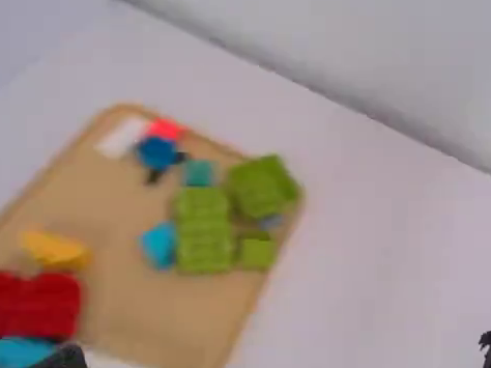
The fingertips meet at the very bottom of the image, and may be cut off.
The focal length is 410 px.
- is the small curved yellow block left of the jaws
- yes
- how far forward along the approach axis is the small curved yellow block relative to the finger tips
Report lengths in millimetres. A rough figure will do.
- about 243 millimeters
